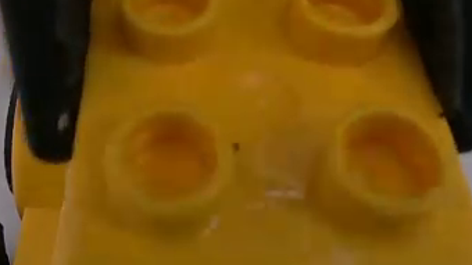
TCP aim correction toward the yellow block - 0.3 in right, 1.7 in up
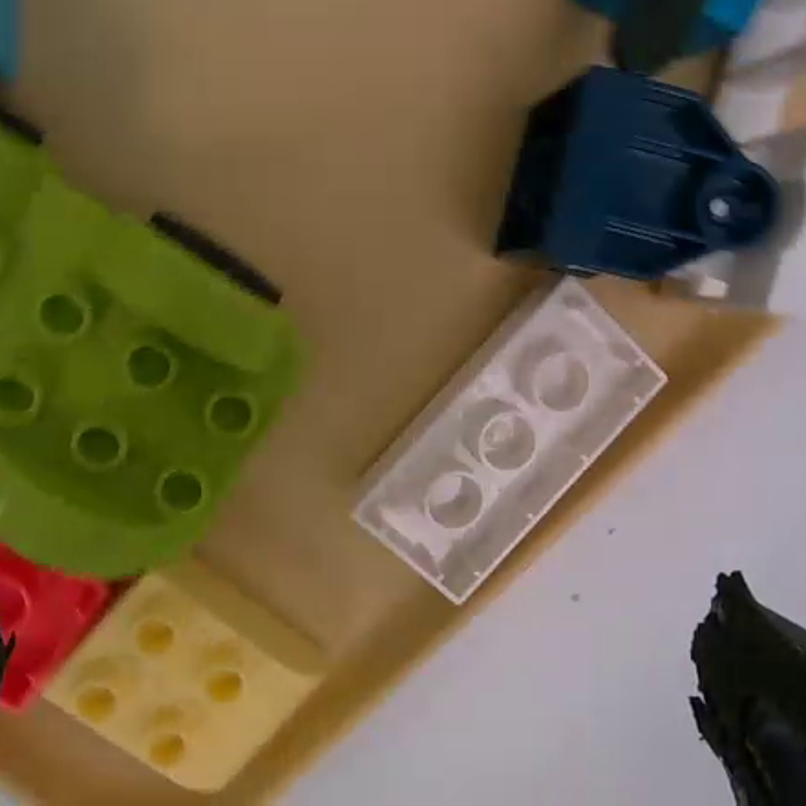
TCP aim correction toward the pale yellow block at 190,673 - 1.2 in left, 1.6 in down
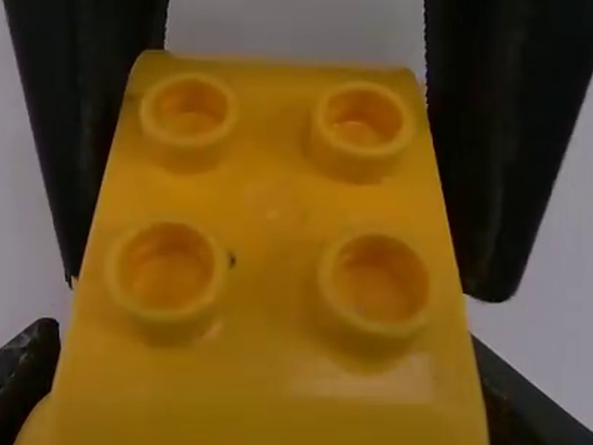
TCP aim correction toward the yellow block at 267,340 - 0.1 in right, 1.5 in up
